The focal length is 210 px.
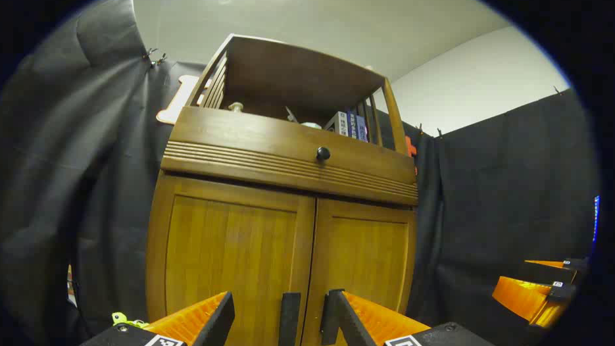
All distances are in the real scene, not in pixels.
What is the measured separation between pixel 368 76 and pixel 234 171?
63.7 cm

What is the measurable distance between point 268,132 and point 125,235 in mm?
583

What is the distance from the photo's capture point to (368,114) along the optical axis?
77.7 cm

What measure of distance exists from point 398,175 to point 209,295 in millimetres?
458

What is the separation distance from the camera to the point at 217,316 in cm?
9.0

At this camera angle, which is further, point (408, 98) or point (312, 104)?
point (408, 98)

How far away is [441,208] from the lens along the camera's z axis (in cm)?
109.7

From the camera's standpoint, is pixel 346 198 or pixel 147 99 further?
pixel 147 99

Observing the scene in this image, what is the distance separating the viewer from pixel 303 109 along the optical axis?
901 mm

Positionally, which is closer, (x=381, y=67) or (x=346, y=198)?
(x=346, y=198)

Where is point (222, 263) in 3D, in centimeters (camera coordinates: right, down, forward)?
(-12.4, 15.0, 26.5)

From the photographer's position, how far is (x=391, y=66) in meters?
1.97

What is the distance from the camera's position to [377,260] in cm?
37.2

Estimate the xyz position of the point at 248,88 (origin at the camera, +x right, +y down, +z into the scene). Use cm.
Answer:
(-22.6, -39.4, 76.5)

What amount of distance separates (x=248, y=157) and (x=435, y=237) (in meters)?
1.19

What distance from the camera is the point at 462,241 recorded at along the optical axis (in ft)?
2.84

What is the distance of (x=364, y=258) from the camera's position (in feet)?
1.19

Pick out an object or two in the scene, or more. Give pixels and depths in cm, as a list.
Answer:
- round black knob (322, 154): 36.8 cm
- shoe cabinet (287, 222): 32.8 cm
